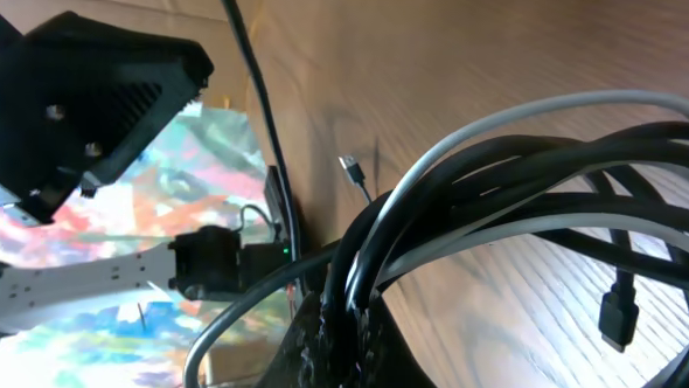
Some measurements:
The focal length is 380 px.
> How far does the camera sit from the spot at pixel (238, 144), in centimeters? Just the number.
101.8
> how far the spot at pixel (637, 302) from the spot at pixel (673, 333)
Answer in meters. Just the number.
0.016
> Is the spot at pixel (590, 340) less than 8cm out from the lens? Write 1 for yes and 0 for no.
0
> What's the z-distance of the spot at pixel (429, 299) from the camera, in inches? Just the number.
11.6
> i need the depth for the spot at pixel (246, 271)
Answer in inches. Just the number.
18.4
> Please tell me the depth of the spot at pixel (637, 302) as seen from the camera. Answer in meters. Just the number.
0.167
